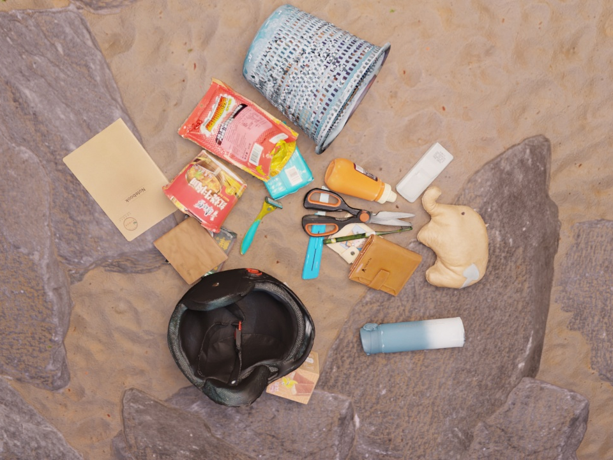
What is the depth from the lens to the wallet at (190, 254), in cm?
116.1
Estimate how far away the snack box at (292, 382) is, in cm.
126.5
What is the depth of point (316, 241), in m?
1.200
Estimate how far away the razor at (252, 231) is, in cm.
119.4
